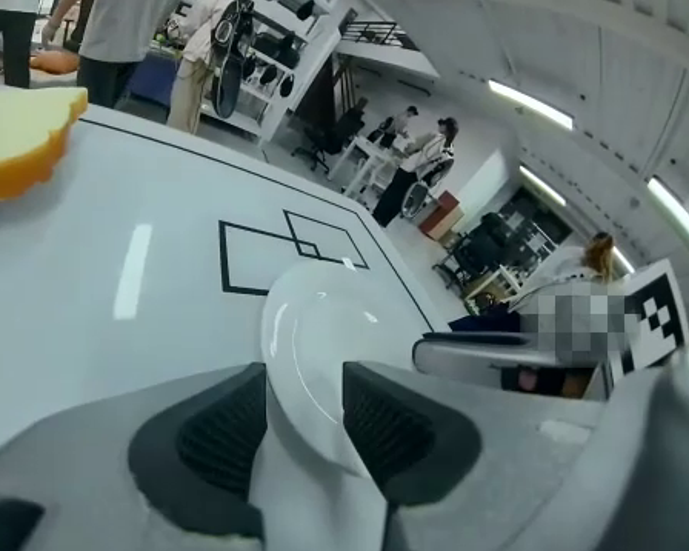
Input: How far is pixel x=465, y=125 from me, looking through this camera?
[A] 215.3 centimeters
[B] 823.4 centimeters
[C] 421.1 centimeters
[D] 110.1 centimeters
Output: C
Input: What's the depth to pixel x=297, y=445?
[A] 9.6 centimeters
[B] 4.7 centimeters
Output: A
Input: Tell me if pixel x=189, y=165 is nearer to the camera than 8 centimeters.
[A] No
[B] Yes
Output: A
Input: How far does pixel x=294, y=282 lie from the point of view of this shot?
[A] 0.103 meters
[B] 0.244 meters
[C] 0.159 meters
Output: C
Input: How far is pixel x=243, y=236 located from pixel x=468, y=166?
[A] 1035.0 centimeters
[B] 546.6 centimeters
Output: B
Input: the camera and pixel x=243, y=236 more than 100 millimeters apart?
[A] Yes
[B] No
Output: A
